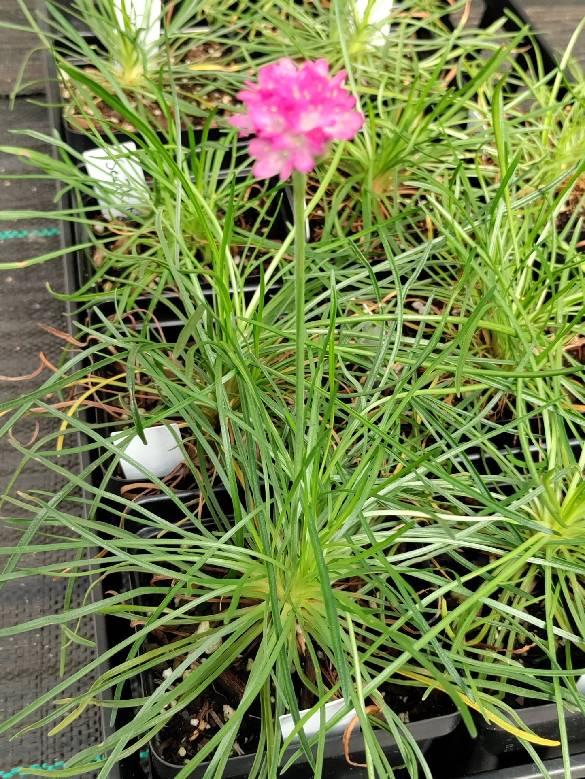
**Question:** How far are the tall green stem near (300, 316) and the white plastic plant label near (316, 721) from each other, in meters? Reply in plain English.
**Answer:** Close to 0.137 m.

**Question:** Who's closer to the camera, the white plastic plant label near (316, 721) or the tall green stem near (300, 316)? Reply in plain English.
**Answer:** The tall green stem, it seems.

